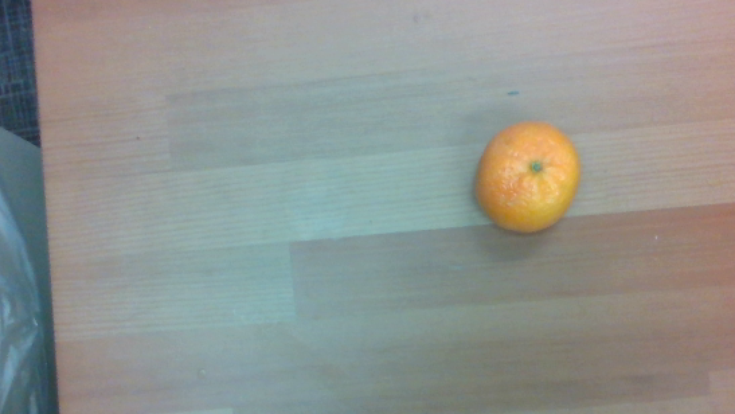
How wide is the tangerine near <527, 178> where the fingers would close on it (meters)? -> 0.050
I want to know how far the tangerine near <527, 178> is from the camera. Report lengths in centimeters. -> 39.3
